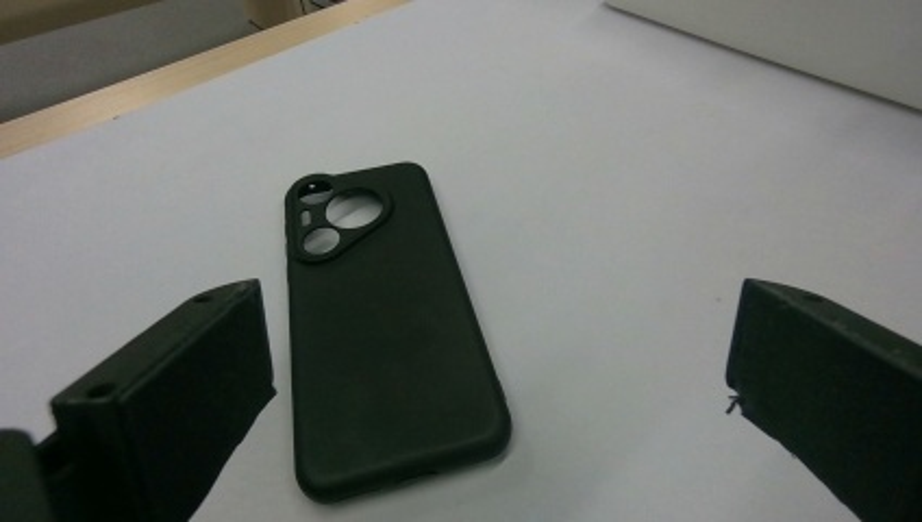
**Do you know how wide the black phone case @ (x=401, y=414) is?**
2.9in

**How far into the scene is the black phone case @ (x=401, y=414), counting from the camera?**
6.6in

